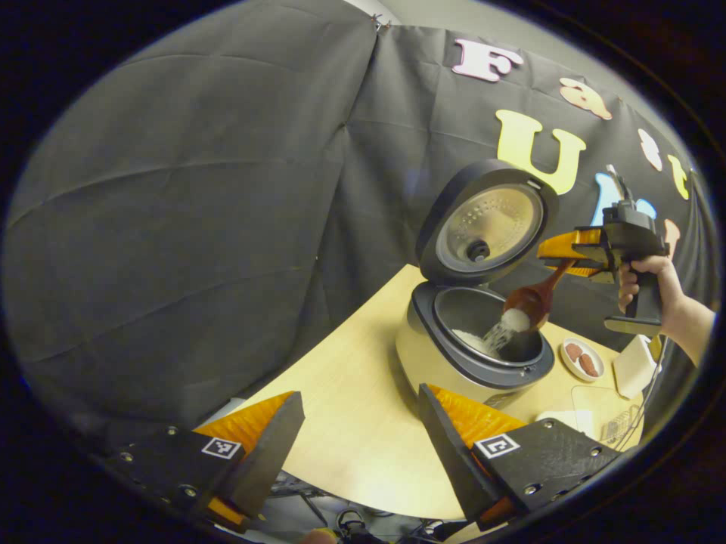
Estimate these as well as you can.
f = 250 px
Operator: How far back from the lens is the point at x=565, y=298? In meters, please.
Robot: 0.701 m
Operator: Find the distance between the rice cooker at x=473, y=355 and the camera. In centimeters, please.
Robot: 28.0 cm
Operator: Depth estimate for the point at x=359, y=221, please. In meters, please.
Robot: 0.919 m
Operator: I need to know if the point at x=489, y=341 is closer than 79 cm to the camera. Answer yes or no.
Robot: yes
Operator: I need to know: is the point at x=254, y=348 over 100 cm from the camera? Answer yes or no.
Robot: no
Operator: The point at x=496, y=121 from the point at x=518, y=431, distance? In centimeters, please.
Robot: 96.5 cm
